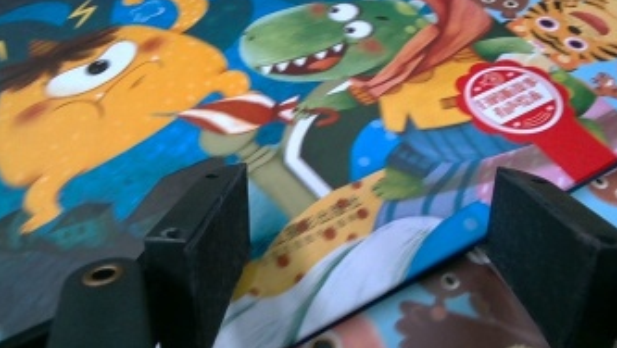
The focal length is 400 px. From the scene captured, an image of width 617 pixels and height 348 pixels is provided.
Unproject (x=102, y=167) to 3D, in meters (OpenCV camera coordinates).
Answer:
(-0.073, -0.002, 0.147)

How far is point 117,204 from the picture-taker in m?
0.137

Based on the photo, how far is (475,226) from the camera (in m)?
0.106

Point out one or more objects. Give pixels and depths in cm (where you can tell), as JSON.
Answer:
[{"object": "tiger-cover book", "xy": [604, 24]}, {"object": "blue book", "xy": [123, 108], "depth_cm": 16.3}]

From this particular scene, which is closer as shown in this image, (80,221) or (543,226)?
(543,226)

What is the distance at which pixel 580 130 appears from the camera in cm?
13.5

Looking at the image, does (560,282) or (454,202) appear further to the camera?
(454,202)

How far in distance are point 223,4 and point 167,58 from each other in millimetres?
42

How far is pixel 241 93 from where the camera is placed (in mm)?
163

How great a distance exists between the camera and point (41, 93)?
6.73 inches

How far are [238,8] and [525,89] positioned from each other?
5.29 inches

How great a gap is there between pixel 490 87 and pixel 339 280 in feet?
0.314

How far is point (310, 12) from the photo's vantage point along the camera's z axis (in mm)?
188

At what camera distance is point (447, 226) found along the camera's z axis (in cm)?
11.3

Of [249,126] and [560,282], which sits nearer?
[560,282]

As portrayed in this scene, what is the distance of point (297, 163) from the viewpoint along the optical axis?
140 mm

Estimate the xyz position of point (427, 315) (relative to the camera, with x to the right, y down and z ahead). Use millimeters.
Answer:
(34, 40, 114)

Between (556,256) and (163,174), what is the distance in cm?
11.9
